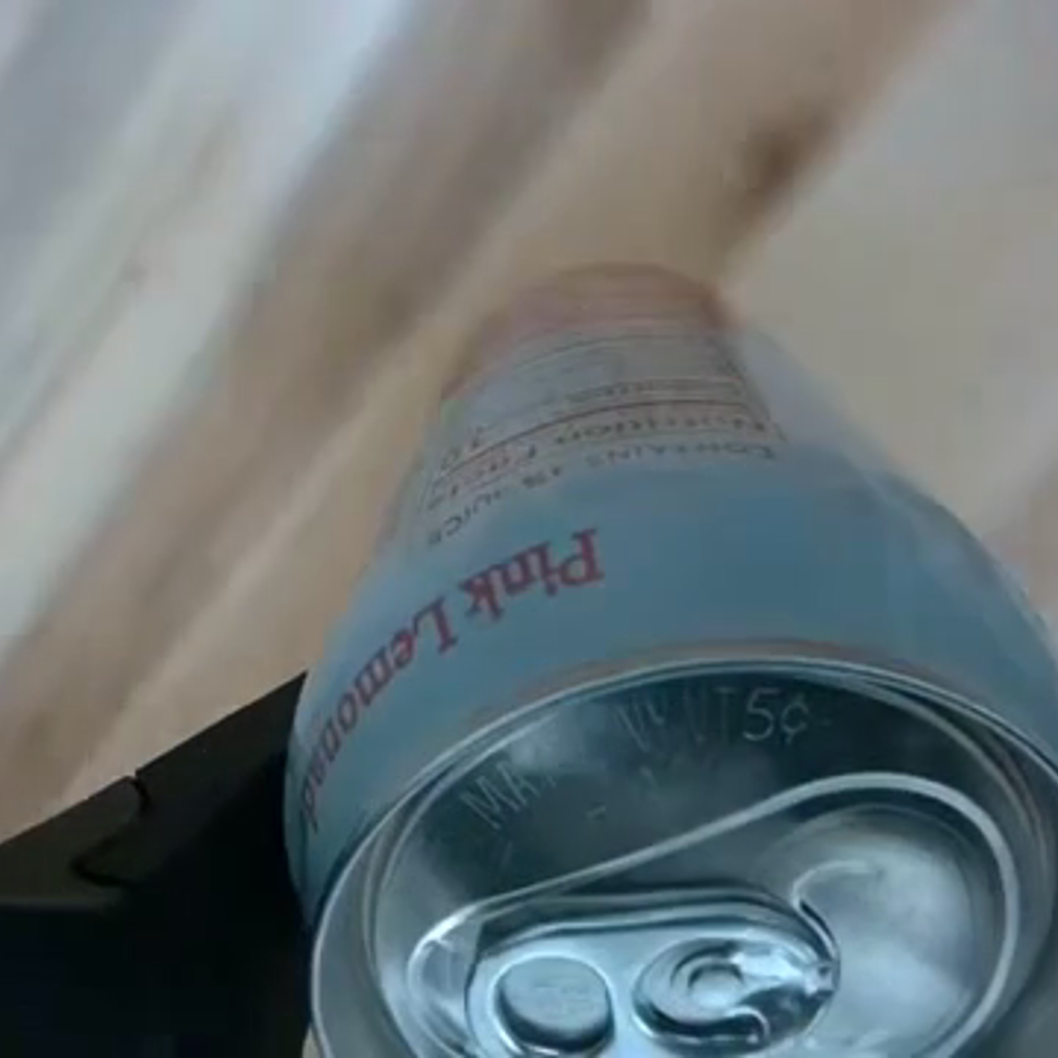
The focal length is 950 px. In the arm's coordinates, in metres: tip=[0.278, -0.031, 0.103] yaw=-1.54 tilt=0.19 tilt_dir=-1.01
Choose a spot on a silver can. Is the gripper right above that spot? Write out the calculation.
Silver can: at (692, 821)
Spot straight below the gripper: (655, 704)
Offset right in the image ≈ -0.006 m, after correcting for the viewing angle (in raw pixels, the point is right of the landing spot)
Offset up in the image ≈ 0.006 m, after correcting for the viewing angle (in raw pixels, the point is below the landing spot)
Image right, in the arm's axes = (cos(yaw), sin(yaw)) = (cos(-1.54), sin(-1.54)) = (0.031, -1.000)
Image up, in the arm's axes = (-sin(yaw), cos(yaw)) = (1.000, 0.031)
Move = offset right × image right + offset up × image up = -0.006 × (0.031, -1.000) + 0.006 × (1.000, 0.031) = (0.006, 0.006) m
New position = tip + move = (0.278, -0.031) + (0.006, 0.006) = (0.284, -0.025) m
Distance to move = √(0.006² + 0.006²) = 0.008 m
Lined up (within 0.02 m)? 0.008 < 0.02, so yes
